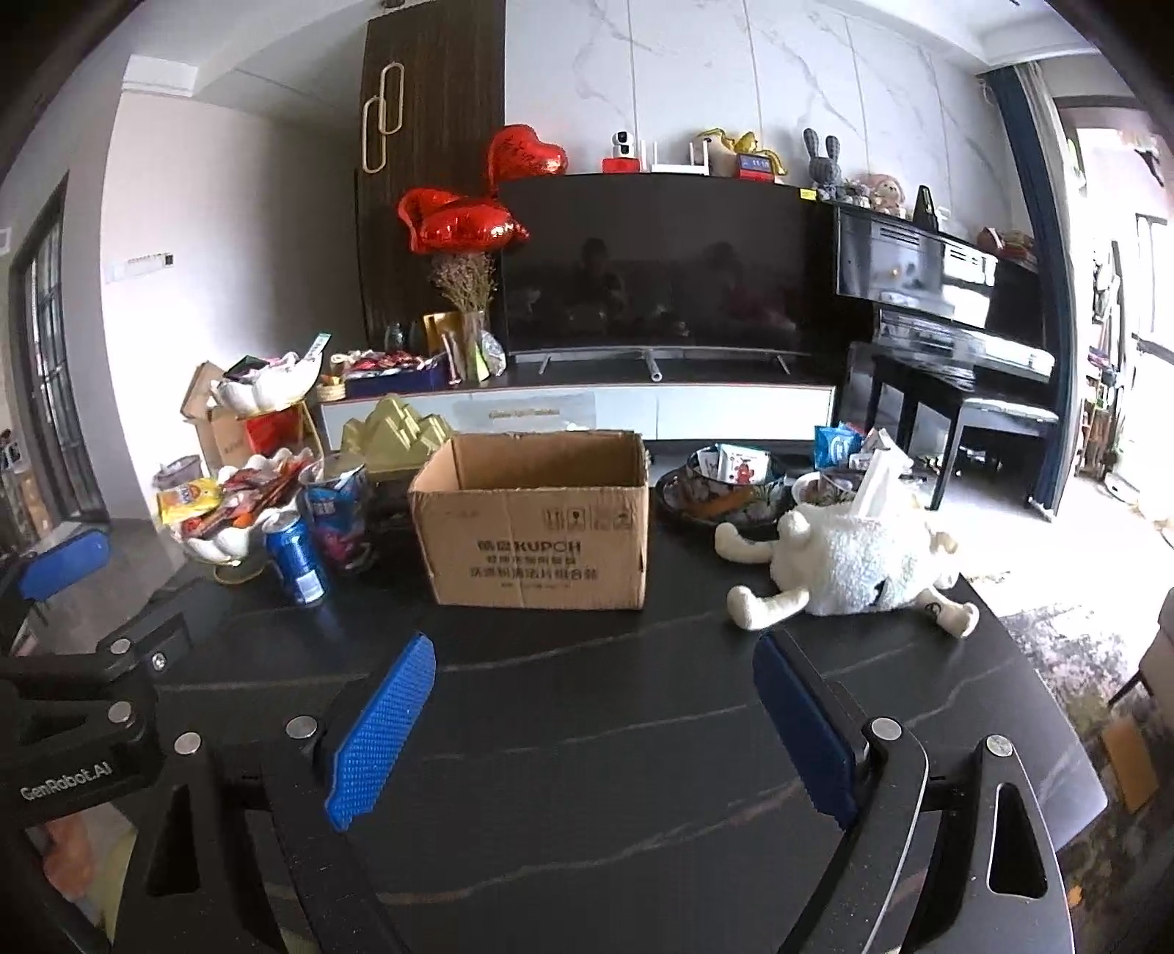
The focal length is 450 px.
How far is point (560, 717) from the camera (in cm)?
36.6
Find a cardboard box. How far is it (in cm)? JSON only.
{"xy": [532, 521], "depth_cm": 42.8}
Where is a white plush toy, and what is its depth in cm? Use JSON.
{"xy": [833, 561], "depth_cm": 42.0}
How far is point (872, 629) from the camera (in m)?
0.425
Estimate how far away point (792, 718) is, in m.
0.088
